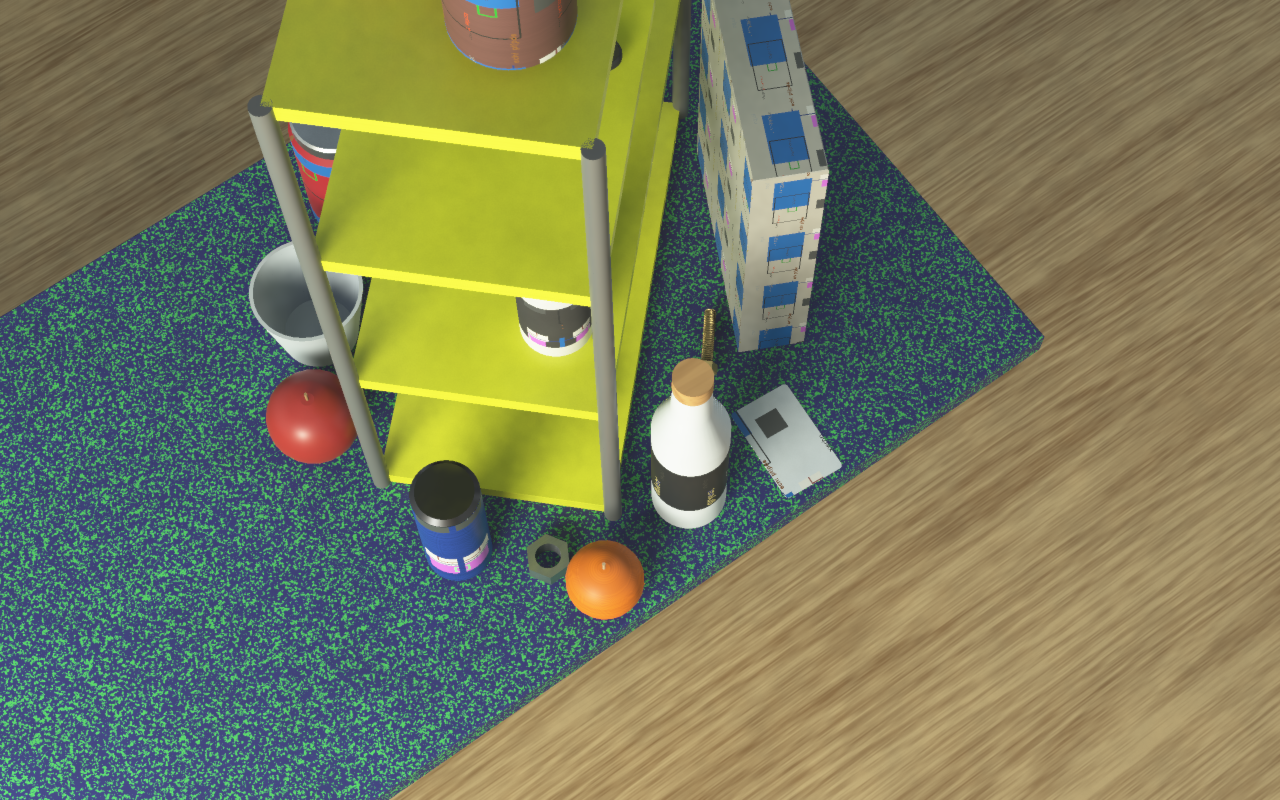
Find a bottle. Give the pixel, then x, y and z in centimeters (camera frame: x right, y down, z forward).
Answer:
(690, 449), at (3.7, 3.6, 158.5)

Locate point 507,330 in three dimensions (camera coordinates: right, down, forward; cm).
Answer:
(-9.6, -5.1, 157.0)

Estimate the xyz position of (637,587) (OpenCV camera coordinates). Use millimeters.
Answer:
(-2, 144, 1662)

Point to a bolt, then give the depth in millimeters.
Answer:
(709, 338), 1777 millimeters

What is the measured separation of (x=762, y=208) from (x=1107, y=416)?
3.546ft

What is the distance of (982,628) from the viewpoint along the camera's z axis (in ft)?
7.952

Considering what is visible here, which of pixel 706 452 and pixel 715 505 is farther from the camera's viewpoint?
pixel 715 505

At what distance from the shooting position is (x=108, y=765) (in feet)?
5.422

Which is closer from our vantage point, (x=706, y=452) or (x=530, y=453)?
(x=706, y=452)

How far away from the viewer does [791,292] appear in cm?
169.6

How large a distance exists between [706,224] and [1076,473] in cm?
83.4

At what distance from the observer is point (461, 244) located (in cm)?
138.5

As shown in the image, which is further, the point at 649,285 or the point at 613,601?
the point at 649,285

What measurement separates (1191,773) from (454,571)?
1.043 meters

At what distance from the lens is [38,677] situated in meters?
1.680

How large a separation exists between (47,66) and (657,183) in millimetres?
1196

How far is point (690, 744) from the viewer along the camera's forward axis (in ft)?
7.789

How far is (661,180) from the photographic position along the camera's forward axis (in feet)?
6.016

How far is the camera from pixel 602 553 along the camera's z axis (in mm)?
1659
